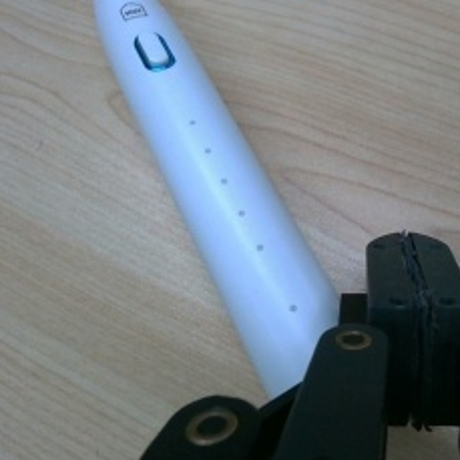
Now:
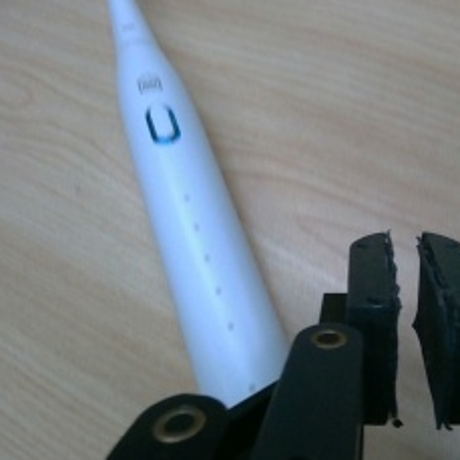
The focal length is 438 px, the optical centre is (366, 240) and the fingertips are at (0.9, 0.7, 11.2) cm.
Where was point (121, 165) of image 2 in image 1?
[88, 118]
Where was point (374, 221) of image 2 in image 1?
[364, 171]
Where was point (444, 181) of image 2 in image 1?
[439, 127]
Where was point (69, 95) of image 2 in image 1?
[30, 43]
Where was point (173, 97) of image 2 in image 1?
[162, 26]
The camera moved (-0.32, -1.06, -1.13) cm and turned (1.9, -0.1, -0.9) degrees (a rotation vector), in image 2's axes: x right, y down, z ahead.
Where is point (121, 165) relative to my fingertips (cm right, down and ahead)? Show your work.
Match in image 1: (88, 118)
Lens distortion: small
Without the rotation = (88, 118) rotated by (-1.9, 0.1, 0.9) degrees = (93, 129)
Disparity in y = 129 − 165 = -36 px
Pixels from centre = 129 − 240 = -111 px
Depth = (focal length × move down − pixels from centre × move ahead) ÷ disparity = (438 × (-1.06) − (-111) × (-1.13)) ÷ (-36) = (-464.28 − 125.43) ÷ (-36) = -589.71 ÷ (-36) = 16.4 cm
Right of the camera = (x − centre x) × depth ÷ focal length = (121 − 366) × 16.4 ÷ 438 = -9.2 cm
Down from the camera = (y − centre y) × depth ÷ focal length = (165 − 240) × 16.4 ÷ 438 = -2.8 cm
From the fingertips = (right, down, depth) − fingertips = (-9.2, -2.8, 16.4) − (0.9, 0.7, 11.2) = (-10.1, -3.5, 5.2) cm
Between the fingers? no
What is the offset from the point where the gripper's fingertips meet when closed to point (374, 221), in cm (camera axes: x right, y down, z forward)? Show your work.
Match in image 1: (364, 171)
Lens distortion: small
Without the rotation = (364, 171) rotated by (-1.9, 0.1, 0.9) degrees = (366, 186)
Disparity in y = 186 − 221 = -35 px
Pixels from centre = 186 − 240 = -54 px
Depth = (focal length × move down − pixels from centre × move ahead) ÷ disparity = (438 × (-1.06) − (-54) × (-1.13)) ÷ (-35) = (-464.28 − 61.02) ÷ (-35) = -525.3 ÷ (-35) = 15.0 cm
Right of the camera = (x − centre x) × depth ÷ focal length = (374 − 366) × 15.0 ÷ 438 = 0.3 cm
Down from the camera = (y − centre y) × depth ÷ focal length = (221 − 240) × 15.0 ÷ 438 = -0.7 cm
From the fingertips = (right, down, depth) − fingertips = (0.3, -0.7, 15.0) − (0.9, 0.7, 11.2) = (-0.6, -1.4, 3.8) cm
Between the fingers? no
